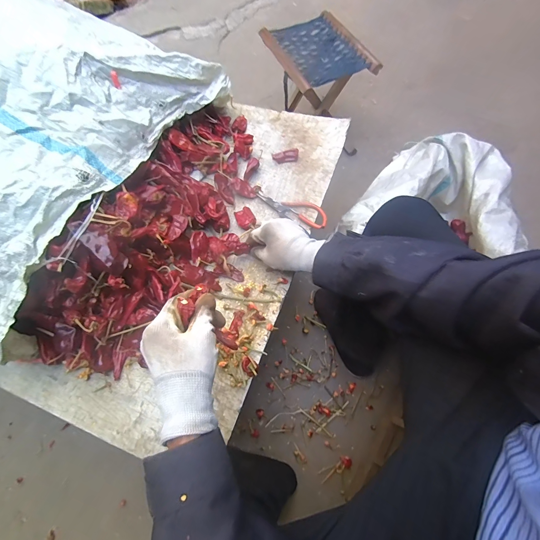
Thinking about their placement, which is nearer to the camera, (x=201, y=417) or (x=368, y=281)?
(x=201, y=417)

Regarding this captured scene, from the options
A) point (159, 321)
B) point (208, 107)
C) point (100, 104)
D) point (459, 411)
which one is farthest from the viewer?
point (208, 107)

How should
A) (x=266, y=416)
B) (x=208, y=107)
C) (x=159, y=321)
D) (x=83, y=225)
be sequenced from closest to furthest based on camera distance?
1. (x=159, y=321)
2. (x=83, y=225)
3. (x=208, y=107)
4. (x=266, y=416)

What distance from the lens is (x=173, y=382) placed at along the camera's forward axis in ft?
0.91

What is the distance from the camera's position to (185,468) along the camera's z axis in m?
0.25

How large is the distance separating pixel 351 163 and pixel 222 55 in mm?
914

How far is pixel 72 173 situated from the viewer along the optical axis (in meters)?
0.44

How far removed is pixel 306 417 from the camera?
28.53 inches

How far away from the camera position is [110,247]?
421 millimetres

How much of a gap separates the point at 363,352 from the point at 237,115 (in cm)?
66.1

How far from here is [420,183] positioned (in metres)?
0.69

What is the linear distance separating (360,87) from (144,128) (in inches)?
41.38

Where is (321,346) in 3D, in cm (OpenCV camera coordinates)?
(14.2, 20.9, 79.9)

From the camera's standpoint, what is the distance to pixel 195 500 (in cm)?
24.0

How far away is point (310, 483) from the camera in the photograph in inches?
26.55

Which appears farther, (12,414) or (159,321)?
(12,414)

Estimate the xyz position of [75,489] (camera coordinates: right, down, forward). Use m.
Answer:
(-0.462, 0.521, 0.688)

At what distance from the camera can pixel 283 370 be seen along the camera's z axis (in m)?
0.77

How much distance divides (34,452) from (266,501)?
608 mm

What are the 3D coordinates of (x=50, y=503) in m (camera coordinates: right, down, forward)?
(-0.511, 0.544, 0.676)

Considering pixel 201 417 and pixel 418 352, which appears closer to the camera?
pixel 201 417

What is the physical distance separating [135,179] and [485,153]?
846mm

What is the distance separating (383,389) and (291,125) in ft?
2.31
